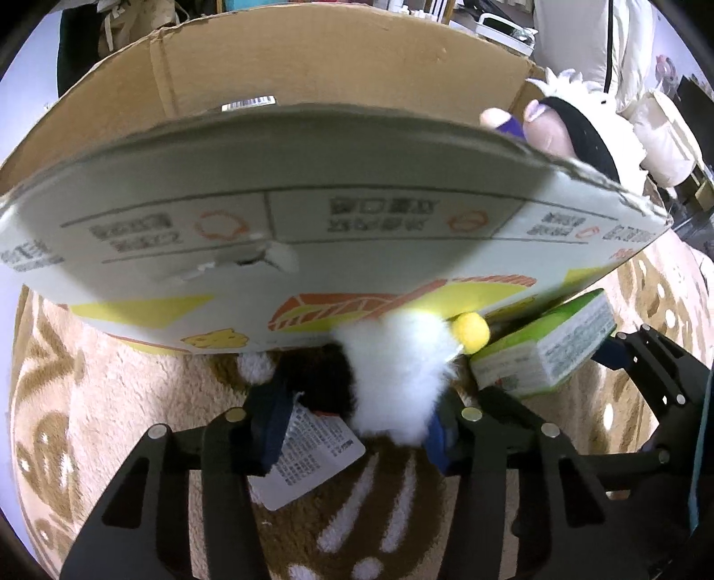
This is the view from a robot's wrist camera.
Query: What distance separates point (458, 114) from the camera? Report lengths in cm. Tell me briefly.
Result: The camera is separated from point (458, 114) by 15.6 cm.
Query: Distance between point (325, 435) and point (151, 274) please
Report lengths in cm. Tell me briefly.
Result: The Euclidean distance from point (325, 435) to point (151, 274) measures 8.8 cm.
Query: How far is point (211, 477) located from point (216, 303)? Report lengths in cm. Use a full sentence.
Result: The vector from point (211, 477) to point (216, 303) has a length of 4.4 cm.
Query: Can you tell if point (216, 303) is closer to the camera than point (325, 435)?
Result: yep
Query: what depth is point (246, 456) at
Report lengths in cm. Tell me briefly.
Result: Looking through the camera, point (246, 456) is about 6.2 cm away.
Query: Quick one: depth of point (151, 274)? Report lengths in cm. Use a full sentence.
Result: In this image, the depth of point (151, 274) is roughly 4.2 cm.
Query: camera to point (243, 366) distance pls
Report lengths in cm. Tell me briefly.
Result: The camera's distance to point (243, 366) comes out to 11.7 cm.
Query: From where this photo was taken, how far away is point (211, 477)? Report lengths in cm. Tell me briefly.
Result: The depth of point (211, 477) is 5.0 cm.
